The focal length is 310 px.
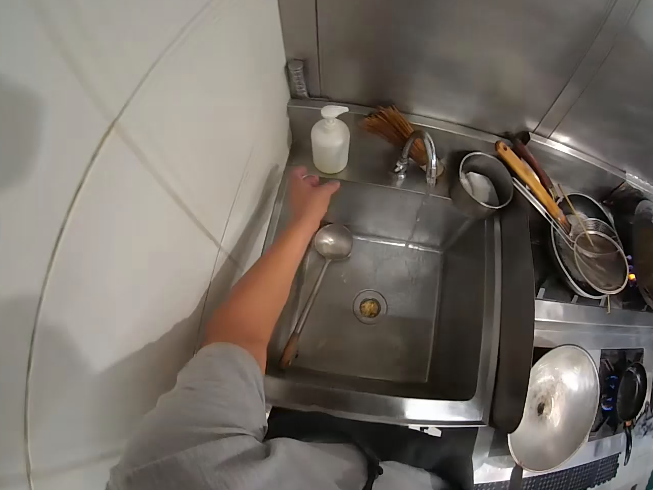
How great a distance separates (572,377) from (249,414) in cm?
82.2

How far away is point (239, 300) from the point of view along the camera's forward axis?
1.347ft

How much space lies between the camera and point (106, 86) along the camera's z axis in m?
0.176

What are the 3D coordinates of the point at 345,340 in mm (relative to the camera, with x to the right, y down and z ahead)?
(61, 309, 975)

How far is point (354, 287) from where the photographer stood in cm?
105.7

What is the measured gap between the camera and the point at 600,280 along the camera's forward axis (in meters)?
0.553

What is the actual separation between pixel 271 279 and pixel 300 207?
0.153m

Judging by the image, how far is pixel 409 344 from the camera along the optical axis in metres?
0.979

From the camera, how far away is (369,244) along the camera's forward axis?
3.614 ft

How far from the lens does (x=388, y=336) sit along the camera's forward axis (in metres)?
0.993

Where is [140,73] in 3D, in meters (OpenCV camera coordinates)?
(-0.164, -0.151, 0.209)

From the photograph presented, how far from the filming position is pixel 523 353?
1.727ft

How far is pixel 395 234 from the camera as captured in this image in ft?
3.609

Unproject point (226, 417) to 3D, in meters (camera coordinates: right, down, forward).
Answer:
(-0.079, 0.137, 0.211)

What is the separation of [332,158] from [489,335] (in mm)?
567

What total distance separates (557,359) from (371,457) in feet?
2.116
